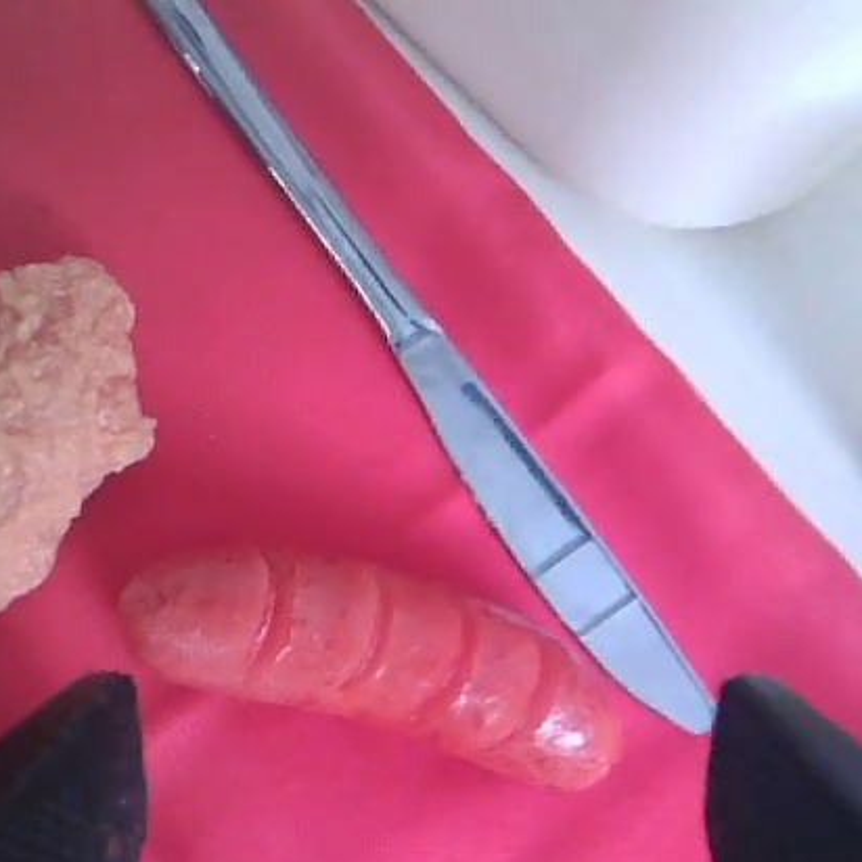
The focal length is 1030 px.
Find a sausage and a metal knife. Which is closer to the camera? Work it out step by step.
Sausage: at (367, 655), depth: about 17.8 cm
Metal knife: at (469, 448), depth: about 21.4 cm
Depths: 17.8 < 21.4
Closer: sausage
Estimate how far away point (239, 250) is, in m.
0.220
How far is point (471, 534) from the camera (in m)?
0.211
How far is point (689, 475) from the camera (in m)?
0.217
